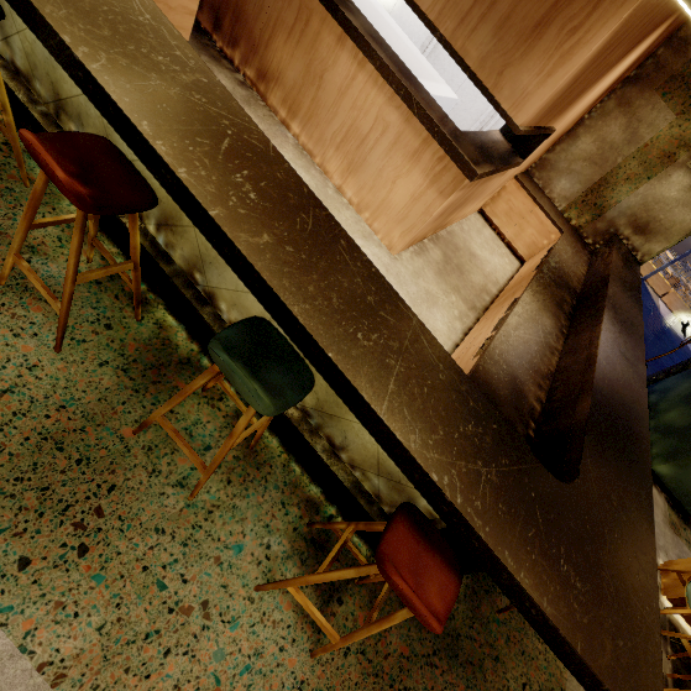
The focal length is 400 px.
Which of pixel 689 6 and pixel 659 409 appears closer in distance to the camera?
pixel 689 6

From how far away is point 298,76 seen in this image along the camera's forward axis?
420 centimetres

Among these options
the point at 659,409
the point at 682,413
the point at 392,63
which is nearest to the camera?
the point at 392,63

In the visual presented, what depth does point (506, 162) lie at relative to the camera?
444 cm

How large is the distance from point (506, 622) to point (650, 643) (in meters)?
1.36

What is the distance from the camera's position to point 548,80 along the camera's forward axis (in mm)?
3117

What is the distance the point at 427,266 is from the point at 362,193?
113cm

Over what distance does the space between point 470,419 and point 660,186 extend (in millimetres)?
6662

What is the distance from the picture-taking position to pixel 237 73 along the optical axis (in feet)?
14.9

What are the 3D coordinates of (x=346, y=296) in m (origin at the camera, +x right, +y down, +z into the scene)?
(0.01, -0.20, 1.61)

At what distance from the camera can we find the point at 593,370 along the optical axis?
280 centimetres

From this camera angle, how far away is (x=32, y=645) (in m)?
1.45

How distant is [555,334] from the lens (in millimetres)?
3814

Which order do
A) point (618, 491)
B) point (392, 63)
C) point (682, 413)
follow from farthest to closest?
point (682, 413) → point (392, 63) → point (618, 491)

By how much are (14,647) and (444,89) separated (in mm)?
7028

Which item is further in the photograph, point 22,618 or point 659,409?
point 659,409

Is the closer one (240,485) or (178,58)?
(178,58)

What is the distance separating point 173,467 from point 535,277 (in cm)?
400

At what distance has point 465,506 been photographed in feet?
4.50

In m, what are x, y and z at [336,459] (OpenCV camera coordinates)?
(-0.05, 0.69, 2.36)

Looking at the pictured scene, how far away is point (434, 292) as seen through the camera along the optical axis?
4545mm

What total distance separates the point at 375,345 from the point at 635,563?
5.47ft

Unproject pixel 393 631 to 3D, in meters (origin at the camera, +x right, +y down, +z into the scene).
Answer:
(0.28, 1.67, 2.22)
